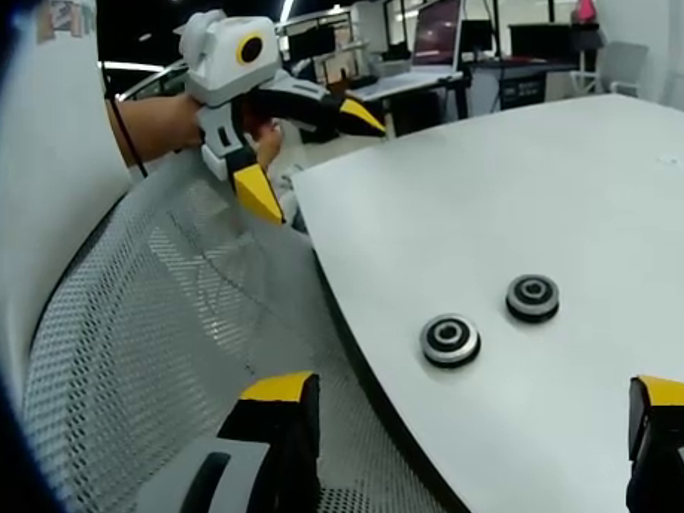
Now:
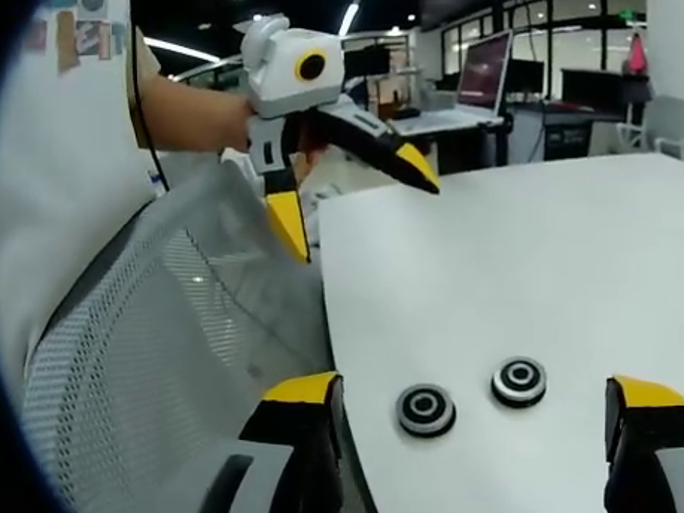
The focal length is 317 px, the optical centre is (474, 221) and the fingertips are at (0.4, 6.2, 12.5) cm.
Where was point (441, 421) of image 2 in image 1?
[467, 348]
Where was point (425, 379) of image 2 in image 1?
[444, 310]
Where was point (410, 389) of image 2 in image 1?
[432, 321]
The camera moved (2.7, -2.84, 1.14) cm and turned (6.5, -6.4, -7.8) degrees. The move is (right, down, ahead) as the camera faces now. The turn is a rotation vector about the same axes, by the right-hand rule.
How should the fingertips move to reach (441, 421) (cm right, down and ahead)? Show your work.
In image 1: (467, 348)
Lens distortion: too large to triangulate
Depth by eye ≈ 18.4 cm
Right of the camera ≈ -2.3 cm
Down from the camera ≈ 13.6 cm
From the fingertips = (right, down, depth) − fingertips = (-2.3, 13.6, 18.4) − (0.4, 6.2, 12.5) = (-2.7, 7.4, 5.9) cm
Would the fingertips close on that exact spot? no
